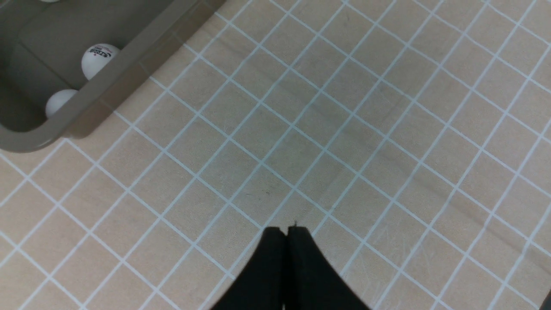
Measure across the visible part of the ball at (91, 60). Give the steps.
Physical size ~ 3.2 cm
Edge pixels: (82, 70), (109, 44)
Size in pixels = sqrt((109 - 82)**2 + (70 - 44)**2) = 37 px
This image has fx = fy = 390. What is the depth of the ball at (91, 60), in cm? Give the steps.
Depth = focal length * physical size / size in pixels = 390 * 3.2 / 37 = 33.7 cm
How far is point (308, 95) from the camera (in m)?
0.376
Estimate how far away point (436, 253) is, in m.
0.345
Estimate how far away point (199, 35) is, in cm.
38.6
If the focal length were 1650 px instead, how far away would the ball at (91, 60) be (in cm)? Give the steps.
Depth = focal length * physical size / size in pixels = 1650 * 3.2 / 37 = 142.7 cm
